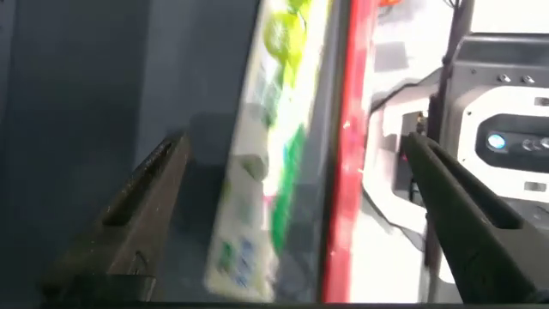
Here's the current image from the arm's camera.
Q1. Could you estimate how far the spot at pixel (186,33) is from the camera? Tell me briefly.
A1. Looks like 208 mm.

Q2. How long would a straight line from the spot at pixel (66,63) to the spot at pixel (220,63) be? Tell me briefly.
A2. Best guess: 132 mm.

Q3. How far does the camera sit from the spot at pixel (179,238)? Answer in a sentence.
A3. The depth is 213 mm.

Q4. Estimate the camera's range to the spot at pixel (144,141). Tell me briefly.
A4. Around 220 mm.

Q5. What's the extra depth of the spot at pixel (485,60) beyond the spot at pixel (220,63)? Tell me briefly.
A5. Just about 155 mm.

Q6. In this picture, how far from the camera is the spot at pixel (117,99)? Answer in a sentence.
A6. I'd estimate 222 mm.

